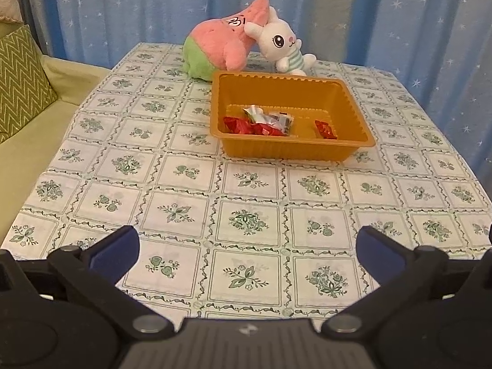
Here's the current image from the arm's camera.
- How wide does the orange tray at (289, 147) measure? Answer in metres. Return JSON.
- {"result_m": 0.273}
- How far into the scene is the pink plush star at (224, 43), counting from the camera? Answer in metres. Return JSON.
- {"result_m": 0.692}
- what is distance of the white plush rabbit at (280, 43) to the camera
Answer in metres. Return JSON.
- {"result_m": 0.725}
- Please compute the straight-line distance between the white plush rabbit at (280, 43) and the pink plush star at (224, 43). Answer in metres. Return JSON.
- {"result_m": 0.128}
